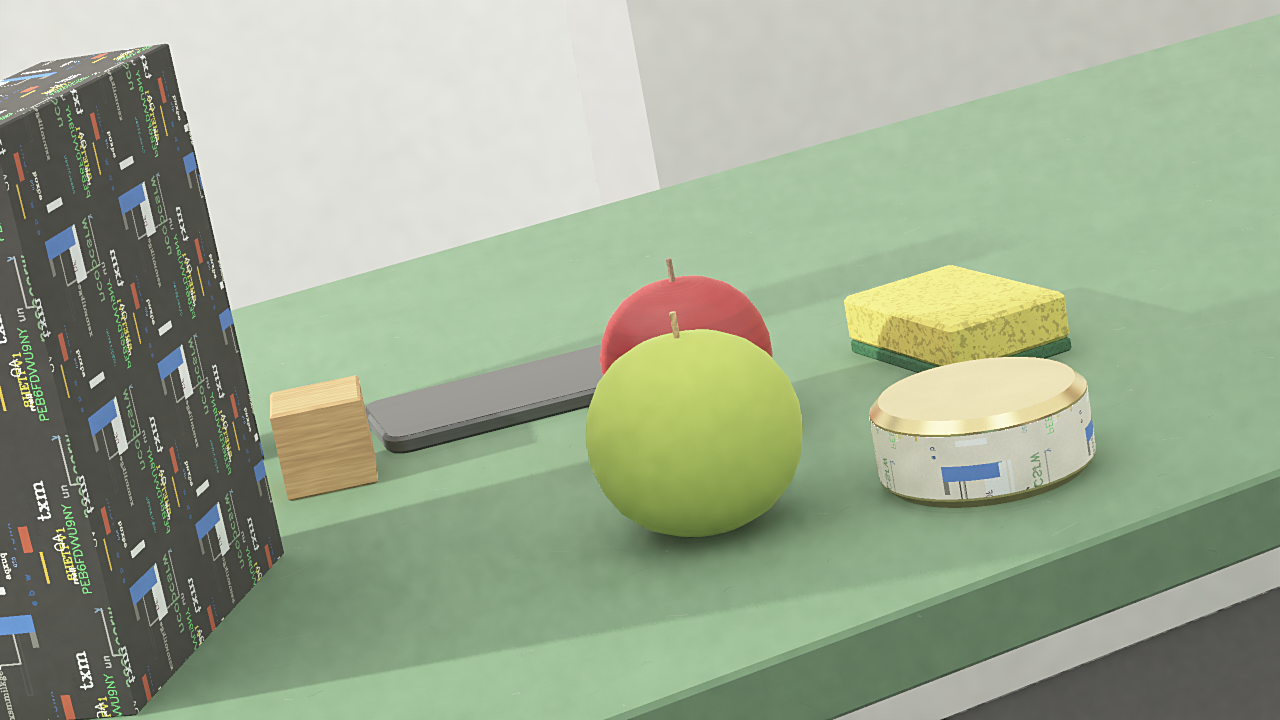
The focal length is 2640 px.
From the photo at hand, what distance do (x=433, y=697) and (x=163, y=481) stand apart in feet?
0.489

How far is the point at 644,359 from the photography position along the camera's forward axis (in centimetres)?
100.0

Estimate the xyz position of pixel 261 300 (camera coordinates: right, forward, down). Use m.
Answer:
(-0.503, 3.503, -0.079)

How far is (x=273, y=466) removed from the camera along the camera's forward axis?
1220mm

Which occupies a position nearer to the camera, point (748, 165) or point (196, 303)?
point (196, 303)

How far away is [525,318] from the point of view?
1404 mm

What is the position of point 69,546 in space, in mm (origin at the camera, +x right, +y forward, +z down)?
(-201, 929, 66)

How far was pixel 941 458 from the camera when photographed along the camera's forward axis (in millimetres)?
993

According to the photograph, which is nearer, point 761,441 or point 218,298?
point 761,441

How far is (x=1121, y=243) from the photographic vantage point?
1.334m

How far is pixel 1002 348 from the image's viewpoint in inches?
45.46

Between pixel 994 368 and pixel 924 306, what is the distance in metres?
0.141

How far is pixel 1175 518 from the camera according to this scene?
959 millimetres

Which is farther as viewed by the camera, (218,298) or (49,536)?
(218,298)

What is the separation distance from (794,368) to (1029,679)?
6.133 feet

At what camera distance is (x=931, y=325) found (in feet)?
3.794

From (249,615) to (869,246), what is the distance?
1.668ft
